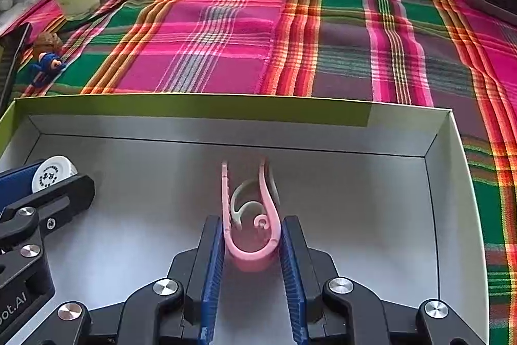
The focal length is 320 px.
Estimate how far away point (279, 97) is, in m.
0.129
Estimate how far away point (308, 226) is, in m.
0.131
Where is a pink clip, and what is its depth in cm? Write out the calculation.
Pixel: (260, 239)
Opposite edges: (222, 217), (278, 215)
Size in pixels = √((278 - 222)² + (217 - 215)²) = 56 px
True size ≈ 2.1 cm
Depth = focal length × true size / size in pixels = 320 × 2.1 / 56 = 12.0 cm
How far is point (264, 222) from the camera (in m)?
0.117
